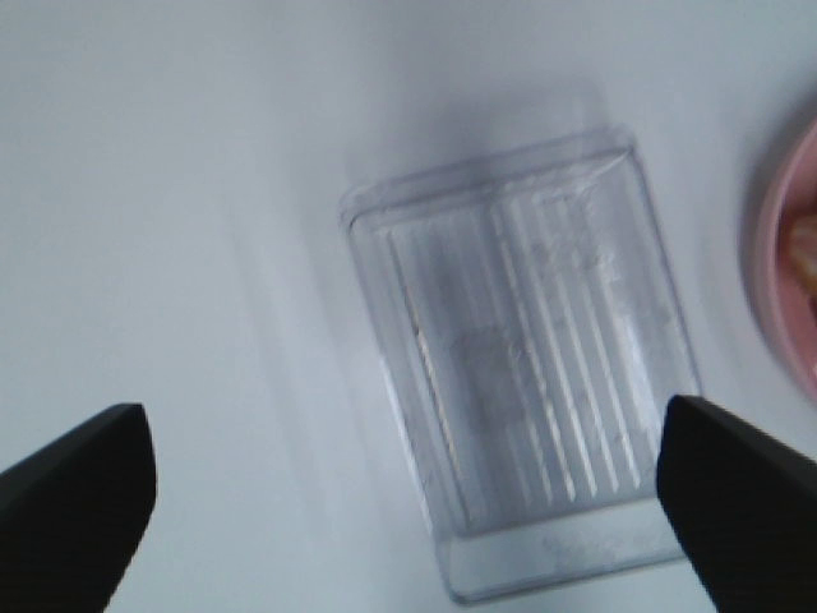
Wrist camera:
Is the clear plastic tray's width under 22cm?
yep
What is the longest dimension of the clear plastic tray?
~22.1cm
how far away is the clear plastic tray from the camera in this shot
~32.3cm
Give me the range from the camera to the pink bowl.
~31.0cm
